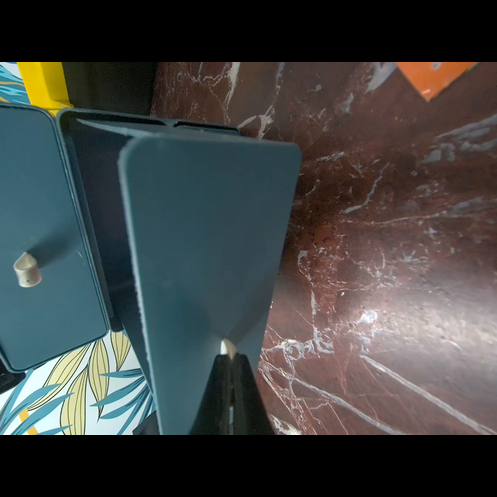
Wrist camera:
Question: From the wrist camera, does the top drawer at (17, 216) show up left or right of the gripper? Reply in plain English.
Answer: From what I can see, left.

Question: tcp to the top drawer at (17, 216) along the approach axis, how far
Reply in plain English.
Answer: About 6.8 centimeters, forward only.

